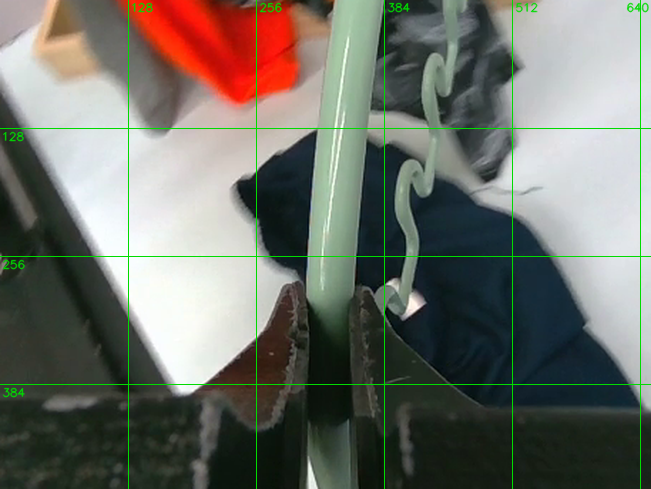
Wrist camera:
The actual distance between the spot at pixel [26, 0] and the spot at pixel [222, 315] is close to 59.3 cm.
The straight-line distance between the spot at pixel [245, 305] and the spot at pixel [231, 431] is 47.8 cm.
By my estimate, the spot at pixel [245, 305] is 50.6 cm from the camera.
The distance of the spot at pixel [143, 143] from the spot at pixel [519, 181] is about 39.9 cm.
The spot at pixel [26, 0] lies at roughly 78.2 cm from the camera.
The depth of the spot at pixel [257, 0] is 50.5 cm.
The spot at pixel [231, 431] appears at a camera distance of 3.5 cm.
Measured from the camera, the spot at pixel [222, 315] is 50.8 cm away.
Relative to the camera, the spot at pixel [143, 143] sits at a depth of 61.7 cm.
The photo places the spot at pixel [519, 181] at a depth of 49.7 cm.
